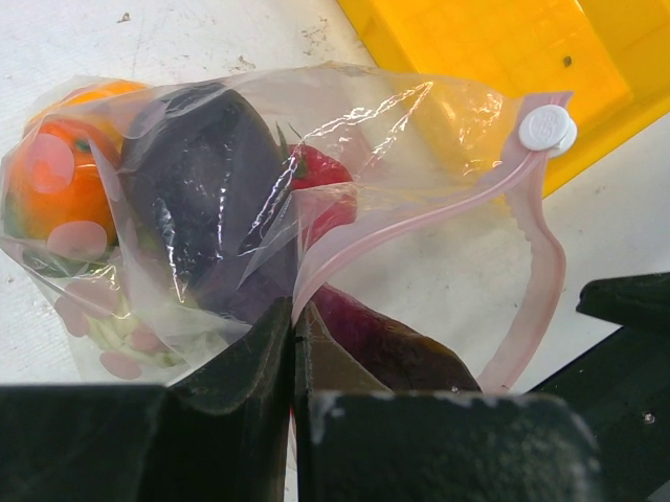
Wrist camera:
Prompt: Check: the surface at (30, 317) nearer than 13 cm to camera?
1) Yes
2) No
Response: 2

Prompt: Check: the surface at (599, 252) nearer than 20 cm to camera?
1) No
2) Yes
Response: 1

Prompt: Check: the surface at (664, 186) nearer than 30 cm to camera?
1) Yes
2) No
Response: 2

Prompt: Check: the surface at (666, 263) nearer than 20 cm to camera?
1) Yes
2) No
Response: 2

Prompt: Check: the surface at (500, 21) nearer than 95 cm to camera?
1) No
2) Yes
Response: 2

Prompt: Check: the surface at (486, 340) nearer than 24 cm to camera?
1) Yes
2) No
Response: 2

